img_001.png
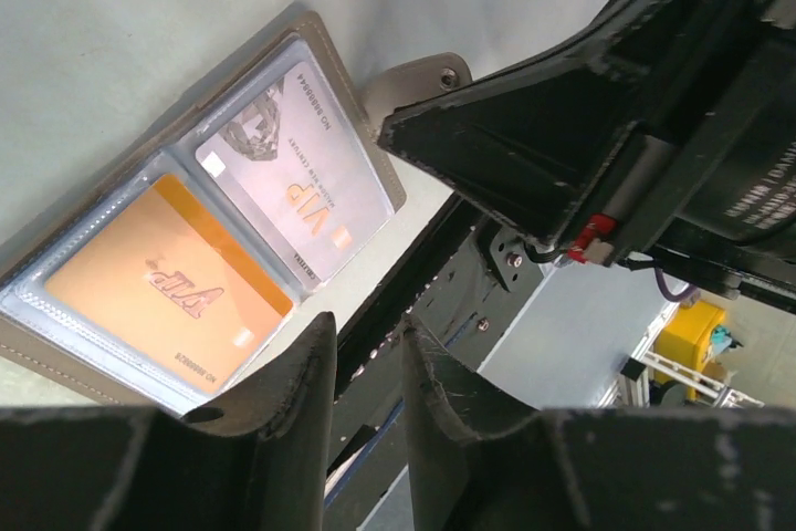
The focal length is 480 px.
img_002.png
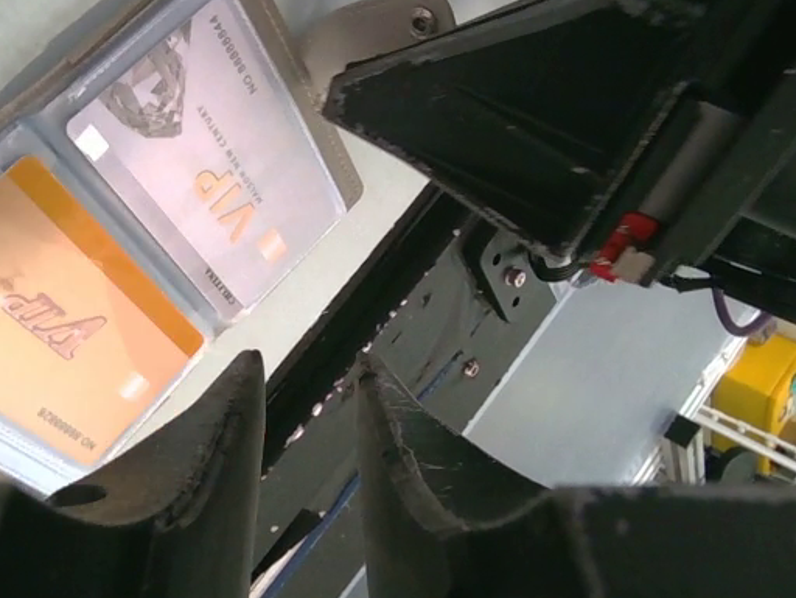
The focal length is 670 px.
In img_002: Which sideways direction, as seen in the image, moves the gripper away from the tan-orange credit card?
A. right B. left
A. right
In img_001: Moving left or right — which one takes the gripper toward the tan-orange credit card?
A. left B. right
A. left
